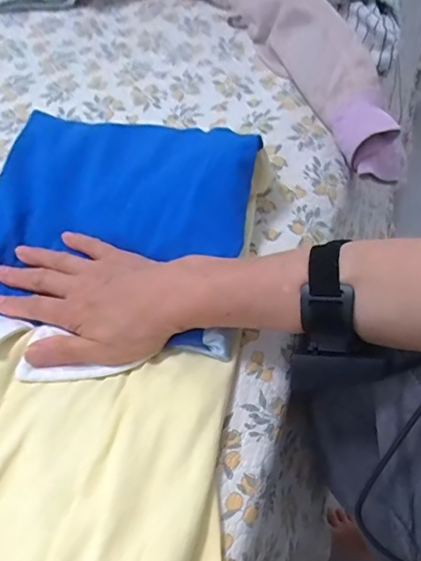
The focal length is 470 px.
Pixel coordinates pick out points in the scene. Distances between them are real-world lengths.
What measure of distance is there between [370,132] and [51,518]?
431 mm

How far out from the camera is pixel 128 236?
1.387 ft

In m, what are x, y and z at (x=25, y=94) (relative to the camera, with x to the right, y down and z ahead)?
(-0.191, -0.188, 0.625)

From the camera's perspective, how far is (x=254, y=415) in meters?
0.342

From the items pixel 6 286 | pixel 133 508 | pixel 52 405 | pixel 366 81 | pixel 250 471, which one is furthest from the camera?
pixel 366 81

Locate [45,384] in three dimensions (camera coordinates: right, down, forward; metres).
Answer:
(-0.121, 0.082, 0.369)

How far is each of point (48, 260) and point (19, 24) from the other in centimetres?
40.9

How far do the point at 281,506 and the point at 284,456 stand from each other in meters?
0.045

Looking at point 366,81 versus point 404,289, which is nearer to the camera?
point 404,289

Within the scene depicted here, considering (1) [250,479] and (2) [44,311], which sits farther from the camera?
(2) [44,311]

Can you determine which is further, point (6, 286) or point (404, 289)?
point (6, 286)

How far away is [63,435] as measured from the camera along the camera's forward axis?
33.0cm

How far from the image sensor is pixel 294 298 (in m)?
0.314

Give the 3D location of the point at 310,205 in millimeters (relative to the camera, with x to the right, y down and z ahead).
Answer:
(97, -67, 461)

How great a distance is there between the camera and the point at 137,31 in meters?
0.674

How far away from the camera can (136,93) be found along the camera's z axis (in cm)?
59.3

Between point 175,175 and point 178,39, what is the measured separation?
280mm

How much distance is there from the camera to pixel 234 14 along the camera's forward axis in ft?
2.076

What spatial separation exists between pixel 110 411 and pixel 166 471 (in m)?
0.062

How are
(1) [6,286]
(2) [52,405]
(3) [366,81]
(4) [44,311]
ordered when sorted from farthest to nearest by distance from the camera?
(3) [366,81]
(1) [6,286]
(4) [44,311]
(2) [52,405]

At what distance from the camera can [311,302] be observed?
1.016 ft

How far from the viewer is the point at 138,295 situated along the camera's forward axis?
348 mm

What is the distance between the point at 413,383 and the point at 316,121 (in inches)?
11.75
